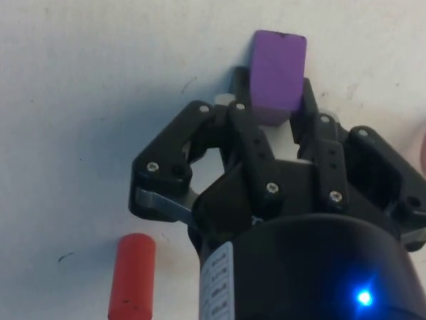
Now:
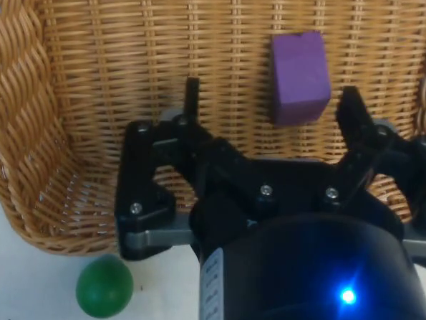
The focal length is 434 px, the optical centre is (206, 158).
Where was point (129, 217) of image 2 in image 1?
moved
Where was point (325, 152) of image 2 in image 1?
out of view
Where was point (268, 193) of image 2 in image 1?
moved
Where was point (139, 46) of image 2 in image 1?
out of view
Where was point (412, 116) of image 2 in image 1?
out of view
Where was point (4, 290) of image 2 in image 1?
out of view
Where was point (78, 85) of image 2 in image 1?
out of view
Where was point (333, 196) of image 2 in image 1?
moved
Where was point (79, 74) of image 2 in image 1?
out of view
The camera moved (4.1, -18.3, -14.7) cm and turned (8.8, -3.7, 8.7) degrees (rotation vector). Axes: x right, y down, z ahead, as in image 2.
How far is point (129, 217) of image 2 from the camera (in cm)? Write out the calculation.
In image 1: it moved, so can't triangulate
Depth ~ 14.3 cm
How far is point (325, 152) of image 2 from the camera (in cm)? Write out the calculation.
In image 1: out of view, so can't triangulate
Depth ~ 30.9 cm
